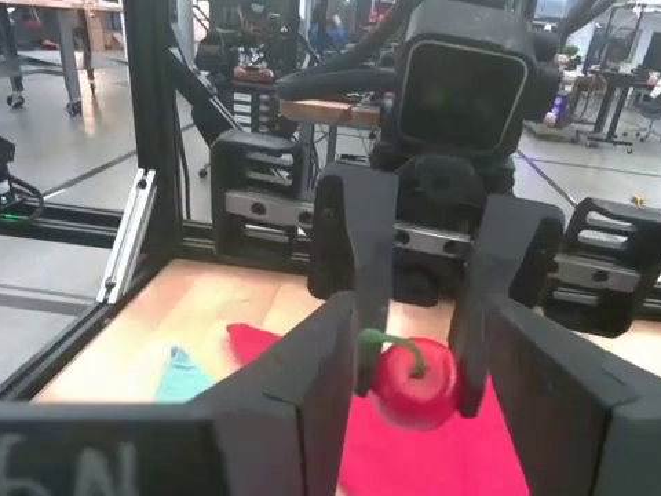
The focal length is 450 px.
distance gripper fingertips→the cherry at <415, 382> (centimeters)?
2.5 centimeters
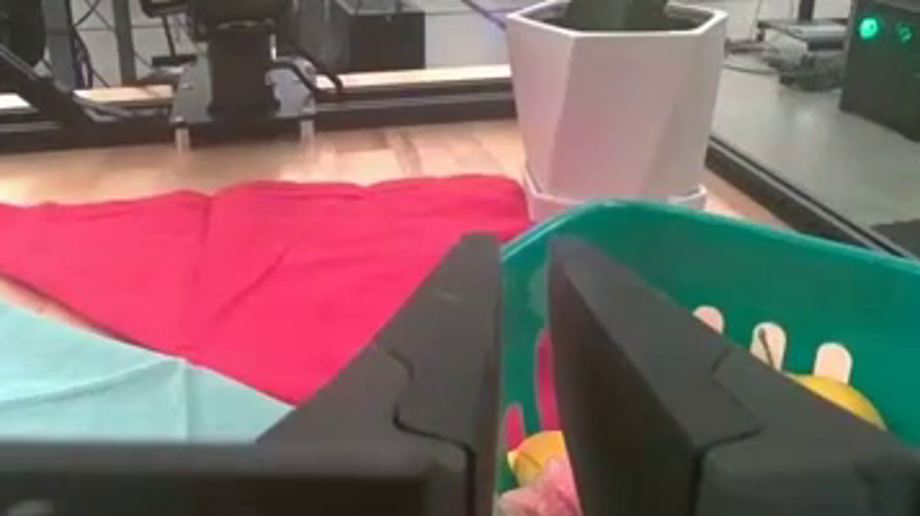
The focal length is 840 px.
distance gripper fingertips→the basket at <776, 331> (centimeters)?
29.9 centimeters
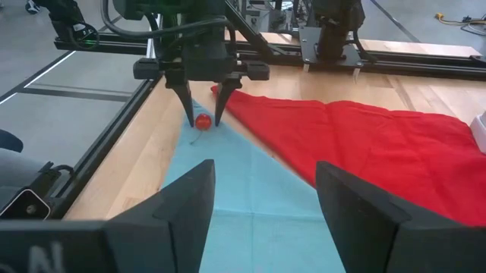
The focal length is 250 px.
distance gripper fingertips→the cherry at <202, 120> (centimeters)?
27.9 centimeters
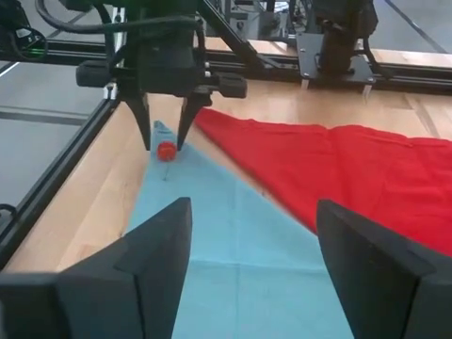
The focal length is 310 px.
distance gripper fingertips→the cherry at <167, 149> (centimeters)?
28.0 centimeters
